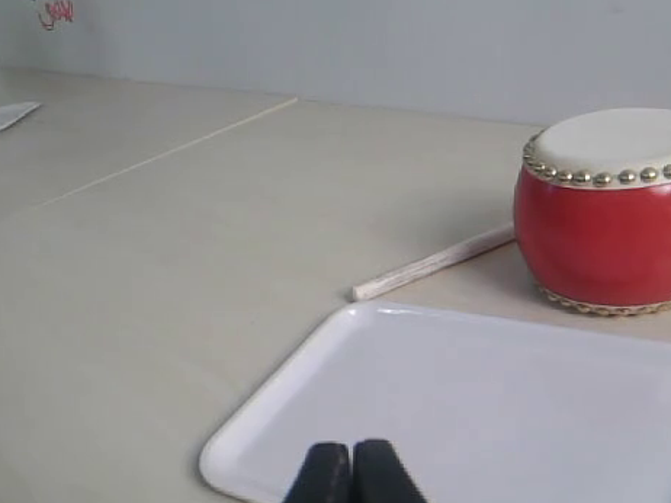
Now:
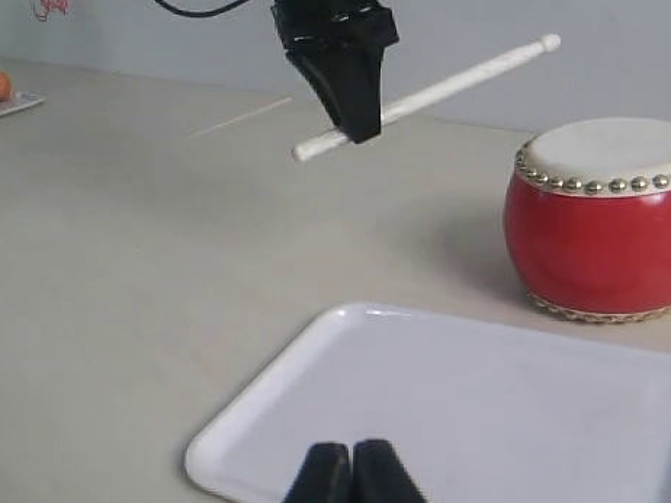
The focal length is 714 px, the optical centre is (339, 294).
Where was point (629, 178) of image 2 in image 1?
[638, 169]
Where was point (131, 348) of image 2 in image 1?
[144, 352]
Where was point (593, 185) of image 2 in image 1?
[602, 177]
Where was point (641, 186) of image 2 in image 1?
[650, 177]
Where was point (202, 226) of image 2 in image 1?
[212, 228]
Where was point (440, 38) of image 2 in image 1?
[445, 34]
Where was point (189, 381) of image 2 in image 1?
[202, 384]
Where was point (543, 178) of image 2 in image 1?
[552, 171]
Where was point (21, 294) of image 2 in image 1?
[34, 301]
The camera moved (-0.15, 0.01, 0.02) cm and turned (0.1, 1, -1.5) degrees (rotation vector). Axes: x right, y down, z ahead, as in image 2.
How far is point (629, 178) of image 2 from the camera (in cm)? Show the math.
In image 1: (638, 169)
Lens distortion: small
Corrected for the turn = (638, 169) rotated by (-0.1, -1, 1.5) degrees = (626, 179)
Parallax in x = 626 - 629 = -3 px, too small to triangulate
Estimated depth ≈ 42.8 cm
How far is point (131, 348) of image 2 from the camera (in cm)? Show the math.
In image 1: (144, 352)
Lens distortion: small
Corrected for the turn = (144, 352) rotated by (-0.1, -1, 1.5) degrees = (129, 348)
Parallax in x = 129 - 131 = -2 px, too small to triangulate
Estimated depth ≈ 53.8 cm
